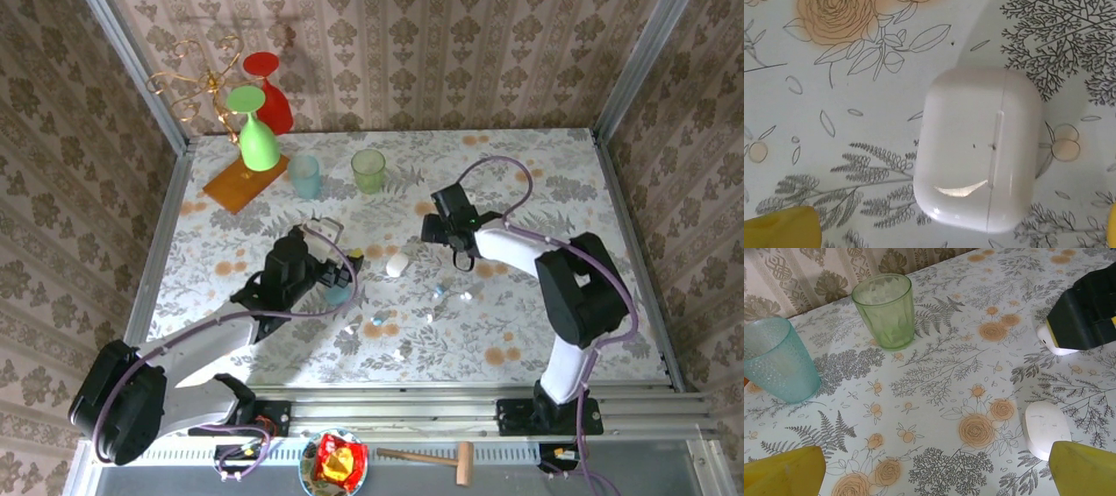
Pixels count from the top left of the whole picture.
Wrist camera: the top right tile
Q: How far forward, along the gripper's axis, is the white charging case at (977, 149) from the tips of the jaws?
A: 3 cm
